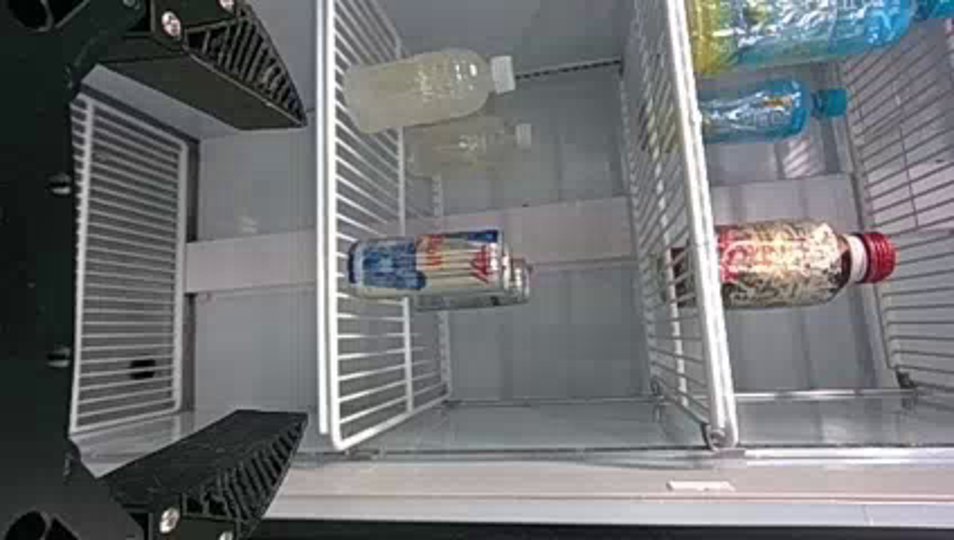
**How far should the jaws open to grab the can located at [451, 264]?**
roughly 1.9 in

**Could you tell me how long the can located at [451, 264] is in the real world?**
roughly 5.1 in

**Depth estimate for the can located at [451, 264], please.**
roughly 15.5 in

